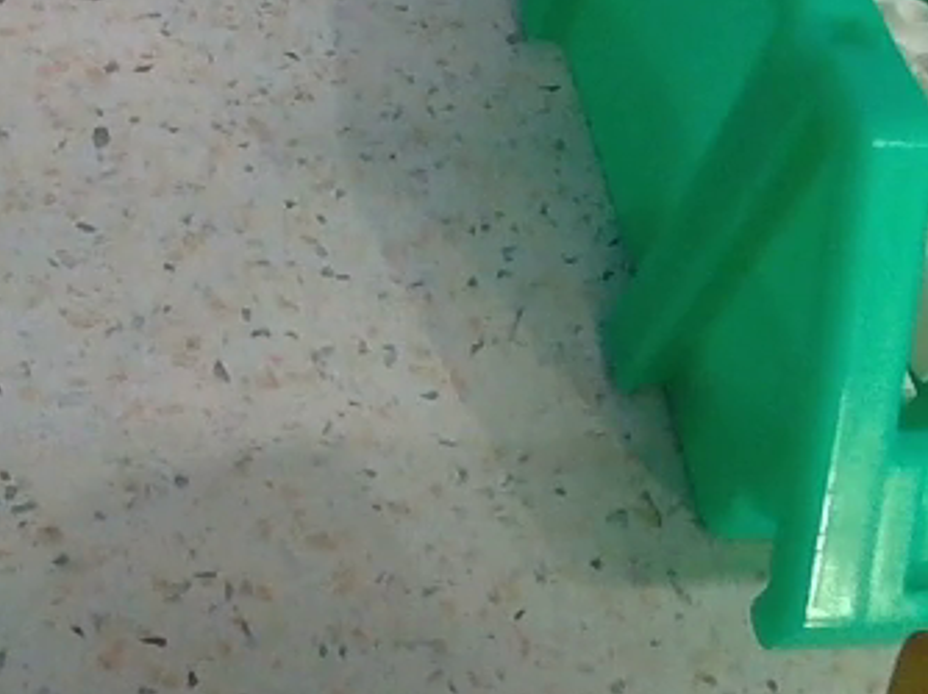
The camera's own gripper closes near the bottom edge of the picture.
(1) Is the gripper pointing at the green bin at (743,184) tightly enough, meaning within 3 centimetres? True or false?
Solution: False.
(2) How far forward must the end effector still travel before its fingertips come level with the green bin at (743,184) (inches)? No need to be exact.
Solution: About 3 inches along the axis.
